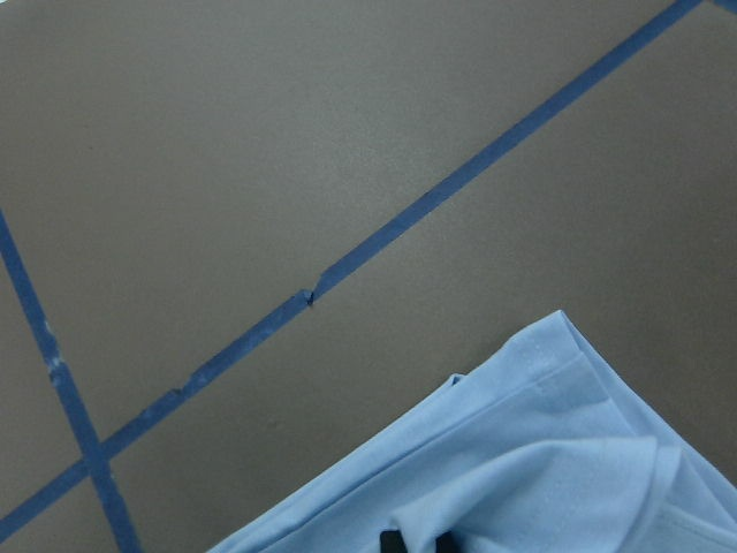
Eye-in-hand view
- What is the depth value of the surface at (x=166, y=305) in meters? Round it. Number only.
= 0.28
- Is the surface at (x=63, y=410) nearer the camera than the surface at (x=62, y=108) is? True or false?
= true
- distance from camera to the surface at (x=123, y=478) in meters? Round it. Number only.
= 0.24
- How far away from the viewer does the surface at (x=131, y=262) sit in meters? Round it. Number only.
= 0.30
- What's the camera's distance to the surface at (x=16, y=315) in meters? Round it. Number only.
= 0.30
